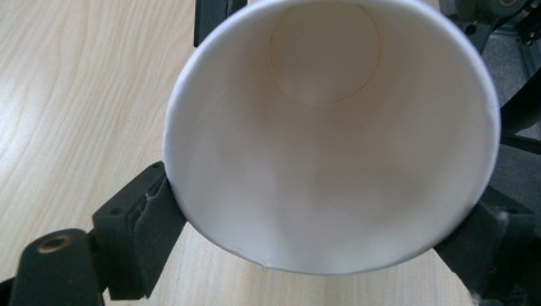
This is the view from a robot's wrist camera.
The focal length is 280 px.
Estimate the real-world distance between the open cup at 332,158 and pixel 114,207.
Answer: The straight-line distance between the open cup at 332,158 and pixel 114,207 is 0.070 m.
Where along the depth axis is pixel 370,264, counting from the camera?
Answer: Looking through the camera, pixel 370,264 is about 0.080 m away.
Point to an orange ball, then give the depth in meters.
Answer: The camera can't see the orange ball from here.
